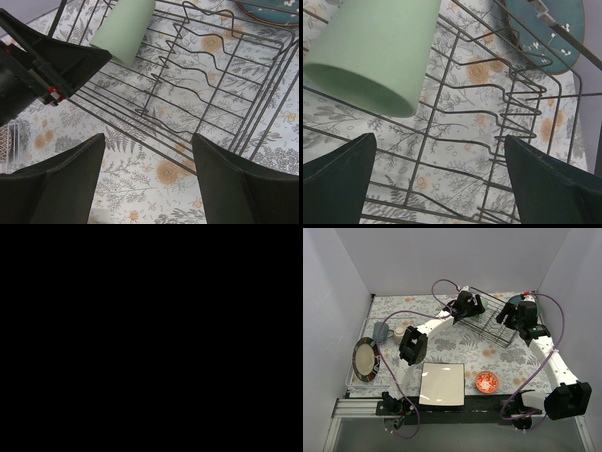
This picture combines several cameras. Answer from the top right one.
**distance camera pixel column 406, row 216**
Depth: 27.5 centimeters.

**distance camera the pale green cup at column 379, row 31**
Depth: 15.6 centimeters.

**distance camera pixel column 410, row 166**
Depth: 28.0 centimeters.

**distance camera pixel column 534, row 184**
Depth: 10.1 centimeters.

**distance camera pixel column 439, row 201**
Depth: 30.1 centimeters.

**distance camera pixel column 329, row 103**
Depth: 23.1 centimeters.

